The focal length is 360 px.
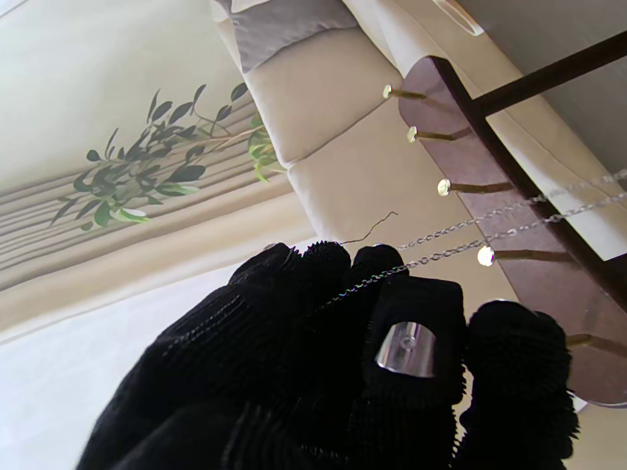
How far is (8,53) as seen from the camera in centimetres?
72.7

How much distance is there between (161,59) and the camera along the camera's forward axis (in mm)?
661

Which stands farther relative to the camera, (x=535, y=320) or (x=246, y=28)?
(x=246, y=28)

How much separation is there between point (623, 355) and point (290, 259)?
0.456ft

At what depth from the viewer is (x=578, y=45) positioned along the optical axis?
1.165 feet

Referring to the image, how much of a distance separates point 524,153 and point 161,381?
0.45 m

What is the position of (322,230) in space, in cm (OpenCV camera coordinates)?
(1.1, -0.5, 41.7)

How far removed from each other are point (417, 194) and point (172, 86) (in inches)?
18.73

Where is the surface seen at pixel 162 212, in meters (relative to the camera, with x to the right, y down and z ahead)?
(-0.204, -0.030, 0.476)

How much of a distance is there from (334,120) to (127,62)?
43.5 centimetres

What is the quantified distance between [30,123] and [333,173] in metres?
0.60

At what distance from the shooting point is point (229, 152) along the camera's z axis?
20.95 inches

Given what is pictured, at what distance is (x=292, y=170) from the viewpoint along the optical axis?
48.3cm

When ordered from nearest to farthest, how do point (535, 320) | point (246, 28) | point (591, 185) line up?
1. point (535, 320)
2. point (591, 185)
3. point (246, 28)

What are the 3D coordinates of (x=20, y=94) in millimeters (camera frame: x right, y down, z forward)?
(-571, -273, 684)

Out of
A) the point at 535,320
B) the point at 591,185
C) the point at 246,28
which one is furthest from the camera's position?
the point at 246,28

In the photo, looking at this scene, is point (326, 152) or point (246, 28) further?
point (246, 28)

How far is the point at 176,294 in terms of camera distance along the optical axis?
0.40m

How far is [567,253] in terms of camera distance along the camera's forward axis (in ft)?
0.53

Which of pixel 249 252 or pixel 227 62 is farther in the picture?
pixel 227 62

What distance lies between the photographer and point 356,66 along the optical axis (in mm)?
573

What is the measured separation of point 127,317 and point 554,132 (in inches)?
20.57

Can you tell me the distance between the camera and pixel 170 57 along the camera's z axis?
2.161ft
